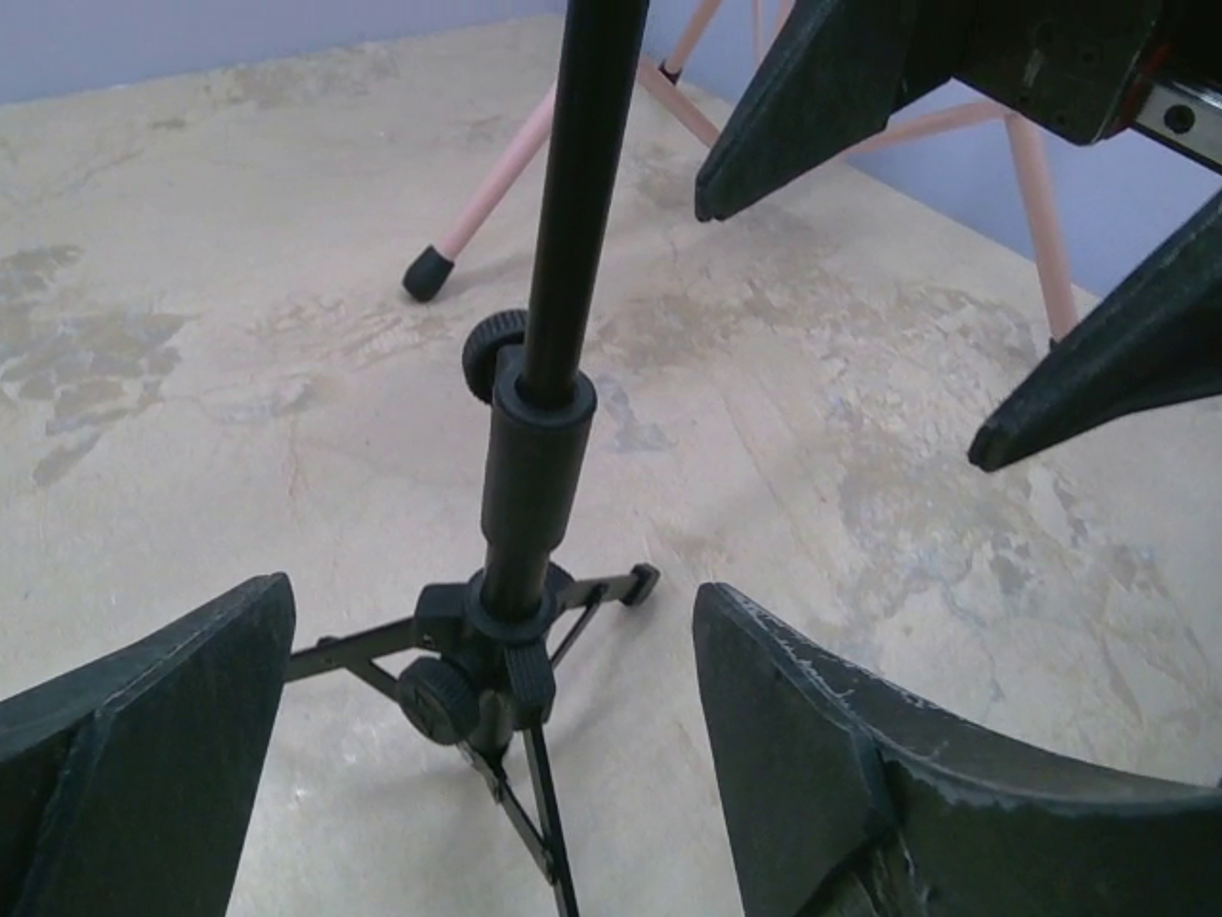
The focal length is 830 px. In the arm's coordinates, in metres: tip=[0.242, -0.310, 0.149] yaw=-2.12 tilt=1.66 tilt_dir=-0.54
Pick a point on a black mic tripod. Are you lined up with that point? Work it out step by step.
Black mic tripod: pixel (472, 692)
Going straight down, the gripper lands at: (456, 881)
Offset right in the picture: about -0.001 m
Offset up in the picture: about 0.011 m
Picture right, in the arm's axes = (cos(yaw), sin(yaw)) = (cos(-2.12), sin(-2.12)) = (-0.522, -0.853)
Picture up, in the arm's axes = (-sin(yaw), cos(yaw)) = (0.853, -0.522)
Move = offset right * picture right + offset up * picture up = -0.001 * (-0.522, -0.853) + 0.011 * (0.853, -0.522) = (0.010, -0.005) m
Target = tip + move = (0.242, -0.310) + (0.010, -0.005) = (0.252, -0.315) m
Distance to move = sqrt(0.010^2 + (-0.005)^2) = 0.011 m
Lined up (within 0.02 m)? 0.011 < 0.02, so yes
